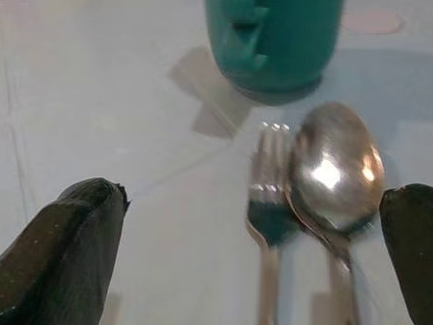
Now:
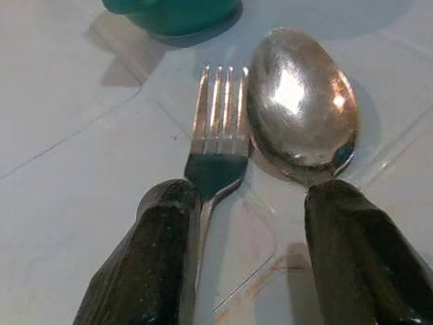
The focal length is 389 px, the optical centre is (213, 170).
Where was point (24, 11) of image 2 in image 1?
[104, 41]
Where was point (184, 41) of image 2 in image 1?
[268, 99]
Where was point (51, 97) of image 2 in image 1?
[143, 135]
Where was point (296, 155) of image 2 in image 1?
moved
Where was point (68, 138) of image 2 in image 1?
[166, 181]
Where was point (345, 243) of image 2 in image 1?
on the gripper
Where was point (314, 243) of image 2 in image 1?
on the gripper
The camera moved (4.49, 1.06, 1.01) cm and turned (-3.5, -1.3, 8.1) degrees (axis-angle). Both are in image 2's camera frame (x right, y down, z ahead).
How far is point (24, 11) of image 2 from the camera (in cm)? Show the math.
Match in image 1: (104, 41)
Lens distortion: small
Without the rotation = (104, 41) rotated by (3.5, 1.3, -8.1) degrees = (92, 32)
Shift in x = 92 − 24 = 68 px
Pixels from centre = 92 − 213 = -121 px
Depth = (focal length × move right − pixels from centre × move ahead) ÷ shift = (389 × 4.49 − (-121) × 1.01) ÷ 68 = (1746.61 − (-122.21)) ÷ 68 = 1868.82 ÷ 68 = 27.5 cm
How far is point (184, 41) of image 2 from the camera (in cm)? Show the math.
Match in image 1: (268, 99)
Lens distortion: small
Without the rotation = (268, 99) rotated by (3.5, 1.3, -8.1) degrees = (265, 66)
Shift in x = 265 − 184 = 81 px
Pixels from centre = 265 − 213 = 52 px
Depth = (focal length × move right − pixels from centre × move ahead) ÷ shift = (389 × 4.49 − 52 × 1.01) ÷ 81 = (1746.61 − 52.52) ÷ 81 = 1694.09 ÷ 81 = 20.9 cm
